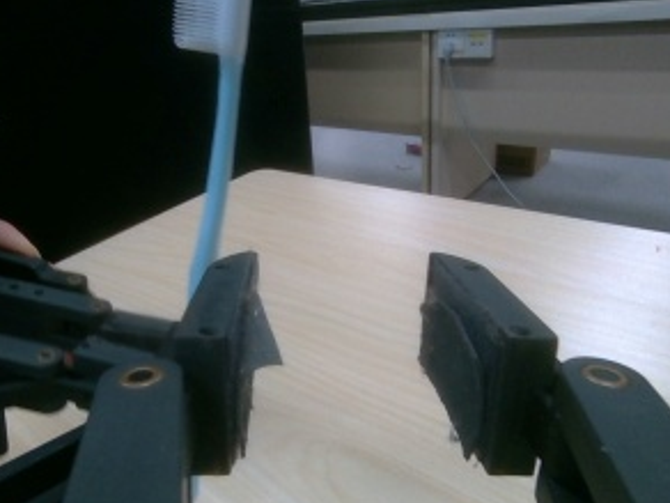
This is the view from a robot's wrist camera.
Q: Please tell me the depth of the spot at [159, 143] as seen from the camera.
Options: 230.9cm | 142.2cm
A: 142.2cm
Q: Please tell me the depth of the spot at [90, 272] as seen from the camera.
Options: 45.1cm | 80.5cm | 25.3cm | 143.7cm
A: 45.1cm
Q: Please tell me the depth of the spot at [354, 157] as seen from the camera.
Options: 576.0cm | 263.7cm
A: 263.7cm
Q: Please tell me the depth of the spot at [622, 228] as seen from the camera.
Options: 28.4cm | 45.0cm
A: 45.0cm
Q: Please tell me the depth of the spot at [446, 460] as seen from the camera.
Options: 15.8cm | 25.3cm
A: 25.3cm
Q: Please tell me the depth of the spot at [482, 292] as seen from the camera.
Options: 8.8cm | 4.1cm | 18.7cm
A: 8.8cm
